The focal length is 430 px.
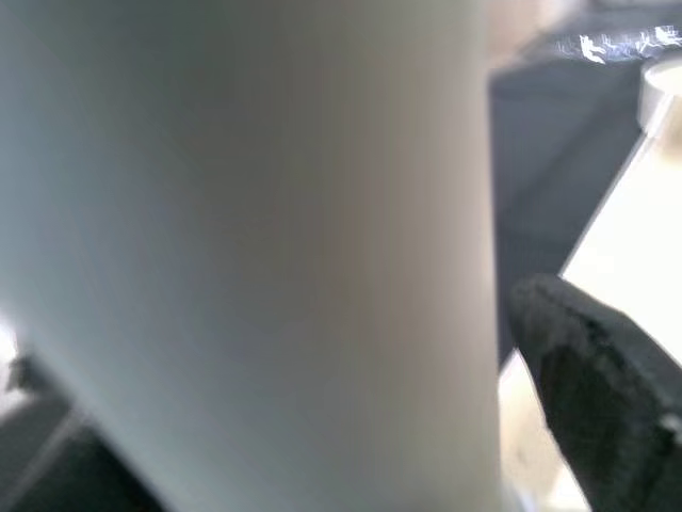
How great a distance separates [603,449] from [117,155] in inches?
2.85

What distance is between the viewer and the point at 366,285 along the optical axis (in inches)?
1.85

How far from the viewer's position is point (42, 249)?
0.156 feet

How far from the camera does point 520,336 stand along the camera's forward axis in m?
0.078

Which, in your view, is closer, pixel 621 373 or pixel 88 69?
pixel 88 69

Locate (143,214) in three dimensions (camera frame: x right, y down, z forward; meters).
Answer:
(-0.019, -0.003, 0.040)

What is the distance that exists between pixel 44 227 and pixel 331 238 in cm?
3.1

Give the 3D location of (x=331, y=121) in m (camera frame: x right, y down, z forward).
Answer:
(-0.001, -0.012, 0.040)

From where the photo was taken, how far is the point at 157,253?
0.041 m

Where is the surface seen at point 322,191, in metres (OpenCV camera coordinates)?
(-0.002, -0.006, 0.042)

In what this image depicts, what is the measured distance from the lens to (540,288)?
74 mm

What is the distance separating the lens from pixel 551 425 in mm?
73

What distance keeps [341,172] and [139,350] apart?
0.098 ft

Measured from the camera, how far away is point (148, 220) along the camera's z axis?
0.132 feet

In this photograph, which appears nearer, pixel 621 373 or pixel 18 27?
pixel 18 27

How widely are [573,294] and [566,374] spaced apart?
1.3 centimetres

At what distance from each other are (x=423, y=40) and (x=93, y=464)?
0.065m

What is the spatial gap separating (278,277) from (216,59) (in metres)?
0.021

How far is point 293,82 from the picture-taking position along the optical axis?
3.8 centimetres

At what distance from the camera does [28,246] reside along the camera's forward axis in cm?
4.4
